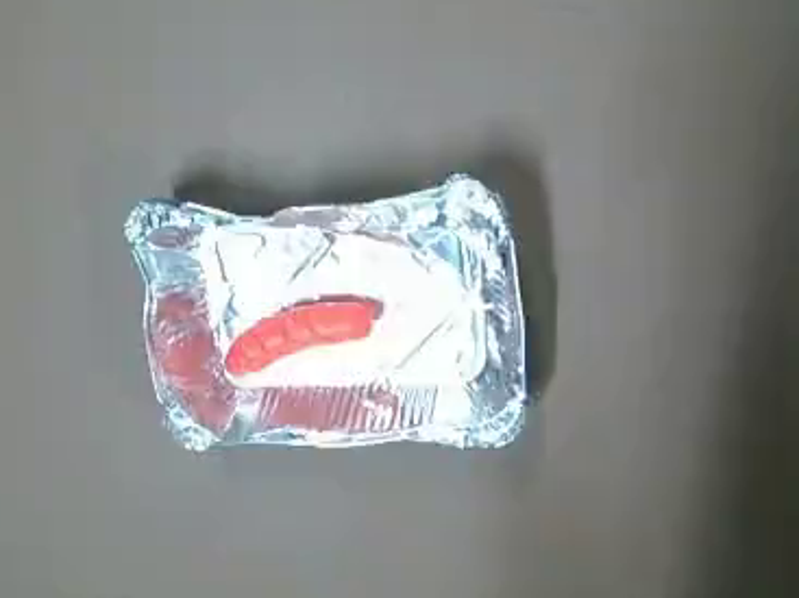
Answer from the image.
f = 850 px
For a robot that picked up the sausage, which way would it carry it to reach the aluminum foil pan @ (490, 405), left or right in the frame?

right

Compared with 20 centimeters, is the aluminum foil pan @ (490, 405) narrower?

yes

